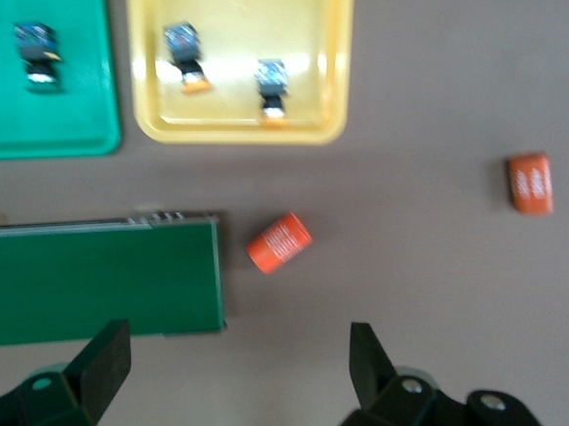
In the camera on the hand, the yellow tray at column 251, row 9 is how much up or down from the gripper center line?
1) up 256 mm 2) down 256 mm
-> 1) up 256 mm
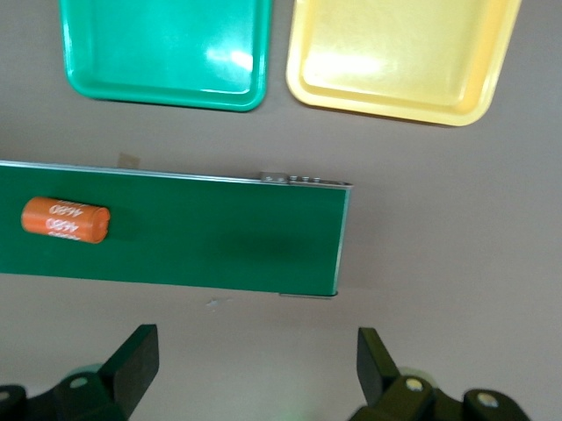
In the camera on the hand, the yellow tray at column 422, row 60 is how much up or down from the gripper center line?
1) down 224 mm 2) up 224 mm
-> 2) up 224 mm
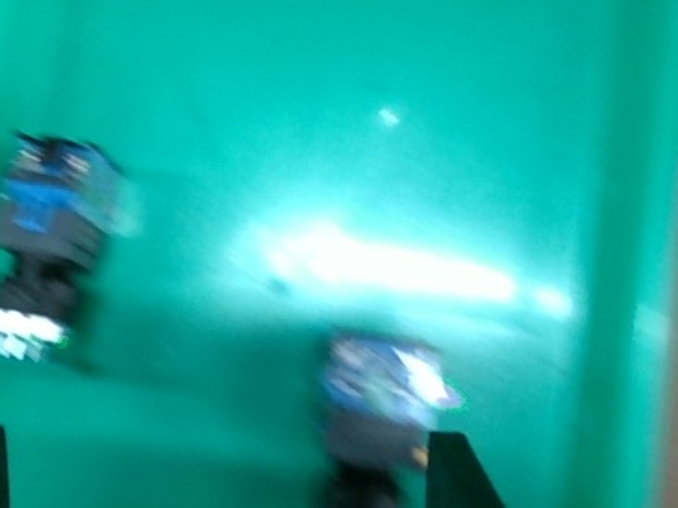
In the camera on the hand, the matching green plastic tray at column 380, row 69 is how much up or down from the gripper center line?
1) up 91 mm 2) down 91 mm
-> 1) up 91 mm
